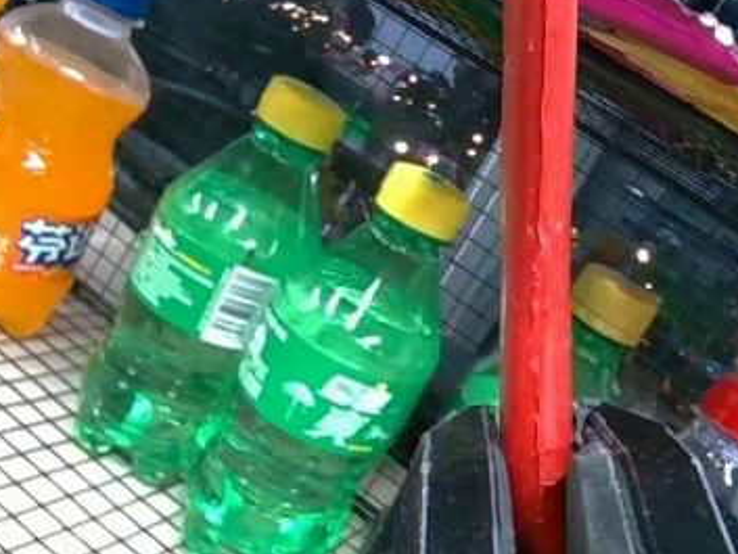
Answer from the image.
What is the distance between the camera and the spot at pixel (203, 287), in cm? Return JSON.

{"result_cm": 32.3}

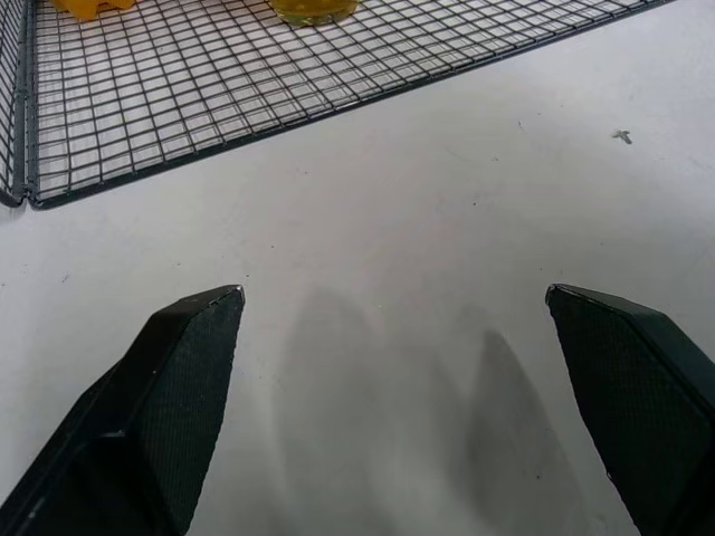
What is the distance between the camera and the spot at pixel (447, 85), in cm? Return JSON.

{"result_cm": 20.0}

